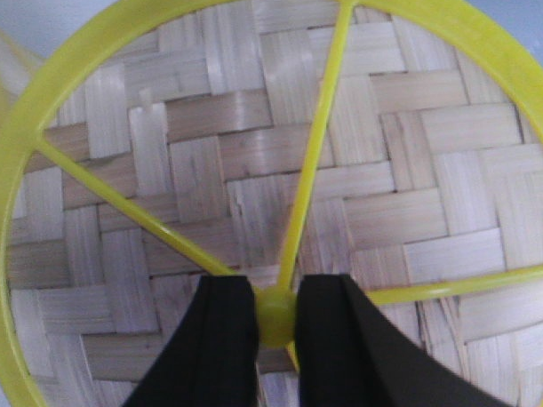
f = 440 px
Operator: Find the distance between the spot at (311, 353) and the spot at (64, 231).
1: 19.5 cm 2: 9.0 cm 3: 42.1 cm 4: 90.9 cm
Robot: 2
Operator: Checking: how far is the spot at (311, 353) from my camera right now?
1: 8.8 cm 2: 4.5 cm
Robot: 1
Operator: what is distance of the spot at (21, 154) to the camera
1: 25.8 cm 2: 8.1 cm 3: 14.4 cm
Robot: 3
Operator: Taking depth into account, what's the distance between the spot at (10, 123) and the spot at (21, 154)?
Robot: 1.1 cm
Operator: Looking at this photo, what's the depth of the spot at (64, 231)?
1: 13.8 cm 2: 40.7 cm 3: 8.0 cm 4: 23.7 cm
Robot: 1
